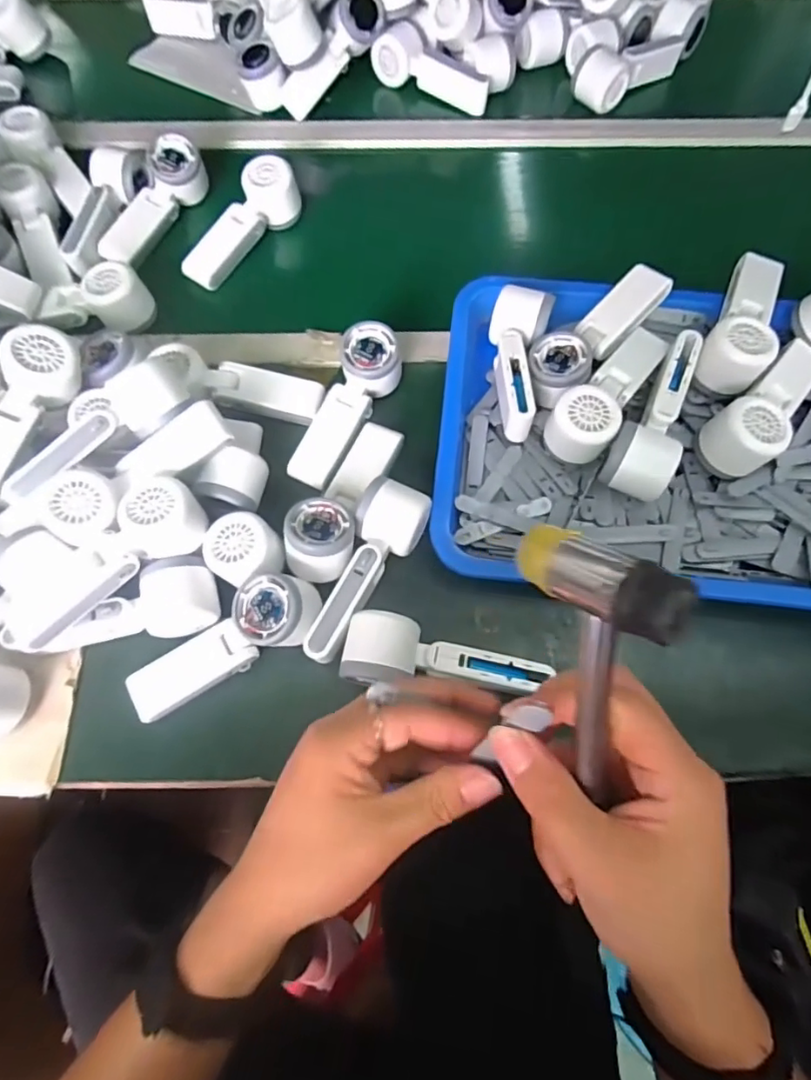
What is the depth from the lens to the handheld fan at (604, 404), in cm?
52.1
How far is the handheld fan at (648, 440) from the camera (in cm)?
51.1
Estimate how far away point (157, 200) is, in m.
0.618
